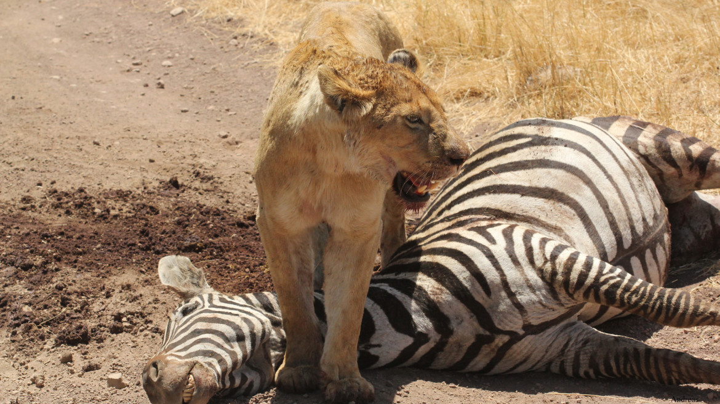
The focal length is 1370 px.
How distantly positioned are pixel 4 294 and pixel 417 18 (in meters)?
9.64

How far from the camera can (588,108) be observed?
40.3 ft

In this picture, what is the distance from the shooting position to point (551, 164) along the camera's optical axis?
844cm

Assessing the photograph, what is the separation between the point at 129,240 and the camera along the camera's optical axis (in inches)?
387

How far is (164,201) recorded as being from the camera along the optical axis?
11.2 m

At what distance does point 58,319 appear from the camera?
7922 millimetres

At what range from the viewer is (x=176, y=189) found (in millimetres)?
11664

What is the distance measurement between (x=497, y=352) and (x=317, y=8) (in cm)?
349

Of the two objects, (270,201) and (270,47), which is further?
(270,47)

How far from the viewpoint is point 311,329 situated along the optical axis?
6.72 meters

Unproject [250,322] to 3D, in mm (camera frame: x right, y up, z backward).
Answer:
(-530, -584, -6645)

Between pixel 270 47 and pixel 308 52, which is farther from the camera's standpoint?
pixel 270 47

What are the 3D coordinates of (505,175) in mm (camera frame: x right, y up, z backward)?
(905, 166, -8516)

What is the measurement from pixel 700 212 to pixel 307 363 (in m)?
3.98

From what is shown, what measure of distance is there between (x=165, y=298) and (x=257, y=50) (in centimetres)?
1030

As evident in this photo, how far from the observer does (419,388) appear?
6586 mm

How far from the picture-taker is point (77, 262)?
9.12 m

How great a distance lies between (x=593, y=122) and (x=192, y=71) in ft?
29.5

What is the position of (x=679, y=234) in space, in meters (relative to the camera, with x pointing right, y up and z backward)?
(2.24, -0.23, -9.59)

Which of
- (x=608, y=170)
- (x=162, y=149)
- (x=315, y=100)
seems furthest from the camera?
(x=162, y=149)

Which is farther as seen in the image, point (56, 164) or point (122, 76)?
point (122, 76)

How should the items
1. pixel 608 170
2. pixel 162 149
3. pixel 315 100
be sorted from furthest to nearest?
pixel 162 149, pixel 608 170, pixel 315 100

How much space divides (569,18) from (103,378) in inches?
362
